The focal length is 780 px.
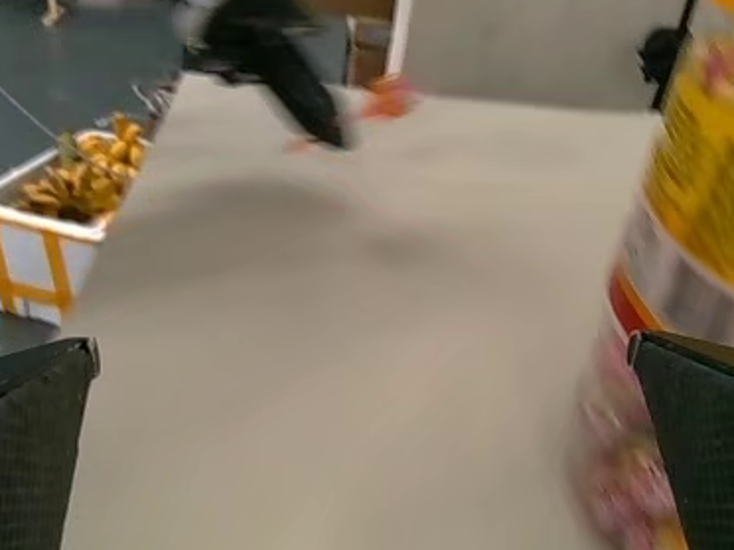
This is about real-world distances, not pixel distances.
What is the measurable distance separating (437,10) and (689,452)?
0.984 m

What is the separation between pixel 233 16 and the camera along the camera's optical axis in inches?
16.59

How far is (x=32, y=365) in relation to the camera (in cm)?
8.3

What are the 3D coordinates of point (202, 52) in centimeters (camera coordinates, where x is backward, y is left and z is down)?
(-43.5, 9.2, -12.4)

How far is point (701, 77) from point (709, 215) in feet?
0.119

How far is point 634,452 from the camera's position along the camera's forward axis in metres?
0.257

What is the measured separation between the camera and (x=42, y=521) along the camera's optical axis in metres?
0.079

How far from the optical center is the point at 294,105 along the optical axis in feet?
1.395

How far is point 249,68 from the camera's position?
432 millimetres

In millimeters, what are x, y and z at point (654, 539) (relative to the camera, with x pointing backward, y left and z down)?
(-252, -93, 86)

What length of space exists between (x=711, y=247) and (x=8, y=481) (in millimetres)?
189

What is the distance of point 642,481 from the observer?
254 millimetres

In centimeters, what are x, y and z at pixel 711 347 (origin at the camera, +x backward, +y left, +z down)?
(-9.3, -4.1, 0.9)

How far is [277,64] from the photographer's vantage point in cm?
42.0

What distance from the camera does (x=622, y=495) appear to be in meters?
0.265
